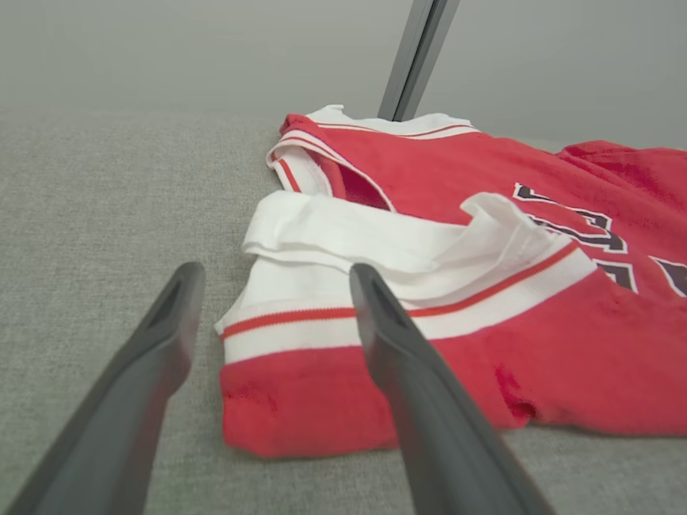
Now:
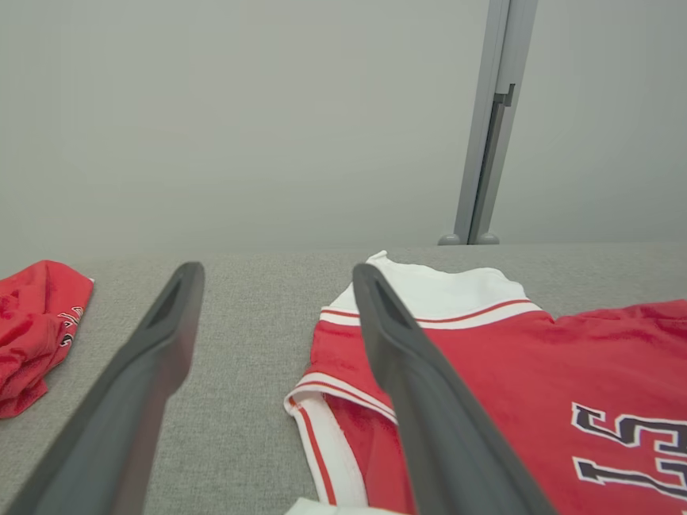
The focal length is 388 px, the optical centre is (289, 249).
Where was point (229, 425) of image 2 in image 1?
[19, 394]
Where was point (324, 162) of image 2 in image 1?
[236, 1]
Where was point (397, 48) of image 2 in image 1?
out of view
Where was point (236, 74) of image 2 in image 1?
out of view
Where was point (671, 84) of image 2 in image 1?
out of view
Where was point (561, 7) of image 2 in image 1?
out of view
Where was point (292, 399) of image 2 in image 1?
hidden
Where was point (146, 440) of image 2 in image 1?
on the gripper
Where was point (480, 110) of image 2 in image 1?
out of view
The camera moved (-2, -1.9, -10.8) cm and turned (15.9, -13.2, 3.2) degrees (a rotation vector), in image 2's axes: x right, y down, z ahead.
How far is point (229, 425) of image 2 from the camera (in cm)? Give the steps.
In image 1: (19, 394)
Lens distortion: small
Without the rotation = (19, 394) rotated by (-15.9, 13.2, -3.2) degrees = (117, 519)
Disparity in x = 117 - 229 = -112 px
Pixels from centre = 117 - 289 = -172 px
Depth = (focal length × move right - pixels from centre × move ahead) / disparity = (388 × (-2) - (-172) × (-10.8)) / (-112) = (-776 - 1857.6) / (-112) = -2633.6 / (-112) = 23.5 cm
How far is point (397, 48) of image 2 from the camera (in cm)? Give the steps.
In image 1: out of view, so can't triangulate
Depth by eye ≈ 58.3 cm
